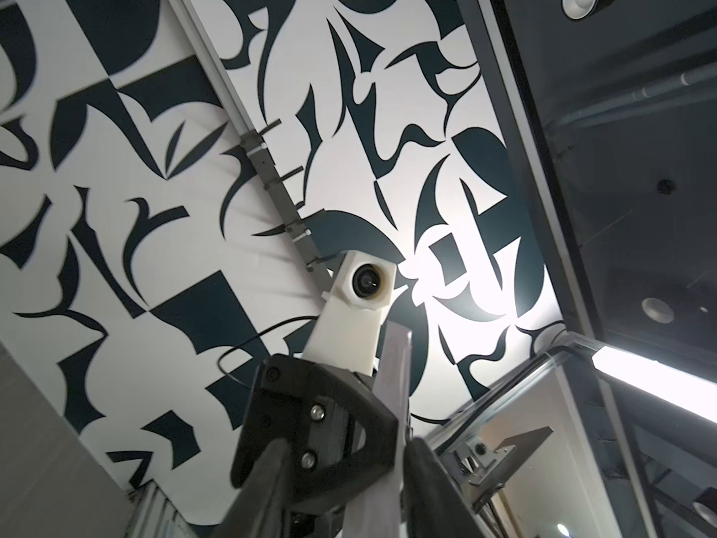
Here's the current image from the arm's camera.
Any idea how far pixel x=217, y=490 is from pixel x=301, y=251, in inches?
18.6 inches or so.
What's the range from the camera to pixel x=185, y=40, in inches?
21.2 inches or so.
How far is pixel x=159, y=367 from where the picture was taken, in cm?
The depth is 59.4 centimetres.
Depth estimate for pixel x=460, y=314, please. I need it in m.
It's about 0.752 metres away.
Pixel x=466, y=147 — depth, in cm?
Maybe 70.3 centimetres.
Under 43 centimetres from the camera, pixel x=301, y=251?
No
